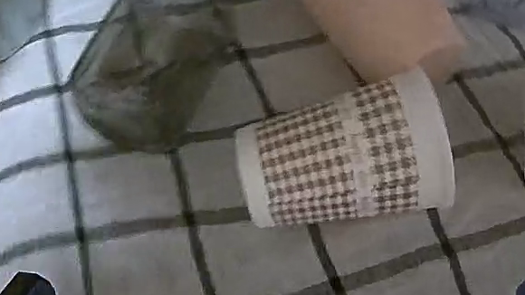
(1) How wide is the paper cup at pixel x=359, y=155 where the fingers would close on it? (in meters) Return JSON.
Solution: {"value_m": 0.055}
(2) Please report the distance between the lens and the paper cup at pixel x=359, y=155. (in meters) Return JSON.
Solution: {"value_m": 0.240}
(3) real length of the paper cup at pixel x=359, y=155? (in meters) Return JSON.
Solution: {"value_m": 0.093}
